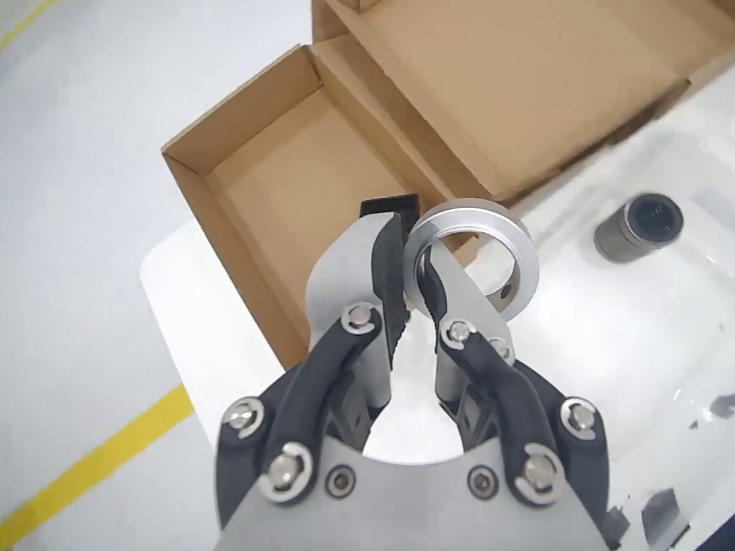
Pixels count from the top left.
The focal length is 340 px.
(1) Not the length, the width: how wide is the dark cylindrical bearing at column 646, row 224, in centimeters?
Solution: 4.8 cm or so.
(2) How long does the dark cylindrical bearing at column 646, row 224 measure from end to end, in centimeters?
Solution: I'd guess 7.8 cm.
